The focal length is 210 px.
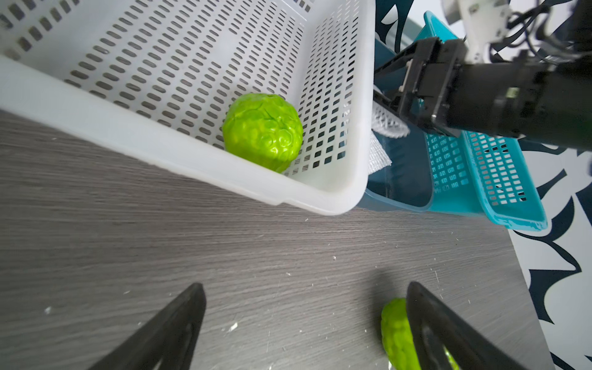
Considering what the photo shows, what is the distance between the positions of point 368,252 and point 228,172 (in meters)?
0.231

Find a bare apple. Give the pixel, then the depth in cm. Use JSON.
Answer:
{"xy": [262, 131], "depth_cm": 15.7}

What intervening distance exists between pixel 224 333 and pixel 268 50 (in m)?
0.301

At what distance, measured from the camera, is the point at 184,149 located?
0.094m

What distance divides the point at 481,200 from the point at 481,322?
25.6 centimetres

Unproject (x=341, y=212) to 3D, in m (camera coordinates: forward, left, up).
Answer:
(0.133, -0.026, -0.020)

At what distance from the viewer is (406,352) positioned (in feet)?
0.609

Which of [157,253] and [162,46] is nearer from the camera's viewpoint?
[157,253]

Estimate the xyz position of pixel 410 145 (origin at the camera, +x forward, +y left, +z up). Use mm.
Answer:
(313, -165, 47)

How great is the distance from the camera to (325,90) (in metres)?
0.227

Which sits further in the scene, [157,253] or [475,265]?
[475,265]

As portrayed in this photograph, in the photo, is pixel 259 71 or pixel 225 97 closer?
pixel 225 97

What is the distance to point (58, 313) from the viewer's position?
0.415 feet

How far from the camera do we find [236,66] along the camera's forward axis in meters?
0.243

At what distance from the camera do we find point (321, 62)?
0.855ft

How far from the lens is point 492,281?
42.2 cm

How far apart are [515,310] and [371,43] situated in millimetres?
589

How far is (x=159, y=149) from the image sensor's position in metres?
0.089
